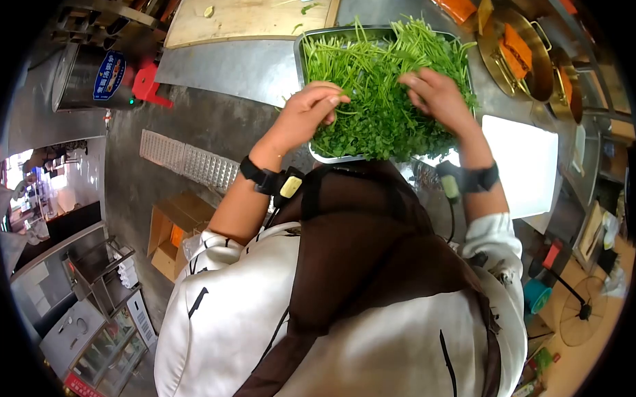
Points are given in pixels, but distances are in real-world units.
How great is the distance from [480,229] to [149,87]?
1729 millimetres

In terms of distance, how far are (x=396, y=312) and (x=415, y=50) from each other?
1.518 ft

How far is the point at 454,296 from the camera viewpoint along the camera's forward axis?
136 millimetres

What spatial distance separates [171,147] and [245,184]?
4.932 ft

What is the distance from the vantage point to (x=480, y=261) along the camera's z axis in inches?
9.43

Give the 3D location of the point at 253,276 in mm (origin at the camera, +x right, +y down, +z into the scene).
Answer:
(-50, 62, 153)

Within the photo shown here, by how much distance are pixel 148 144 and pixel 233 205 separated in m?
1.79

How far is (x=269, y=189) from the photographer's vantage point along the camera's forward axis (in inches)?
12.45

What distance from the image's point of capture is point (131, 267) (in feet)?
5.48

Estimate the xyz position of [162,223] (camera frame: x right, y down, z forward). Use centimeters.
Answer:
(-104.4, 17.1, 113.1)

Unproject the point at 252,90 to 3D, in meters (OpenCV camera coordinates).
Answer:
(-0.155, -0.252, 0.432)

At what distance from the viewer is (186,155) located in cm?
133.7

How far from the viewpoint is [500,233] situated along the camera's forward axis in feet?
0.74

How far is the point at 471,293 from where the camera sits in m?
0.14

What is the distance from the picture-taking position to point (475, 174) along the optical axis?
243 mm

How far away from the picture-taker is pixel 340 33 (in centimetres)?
36.6
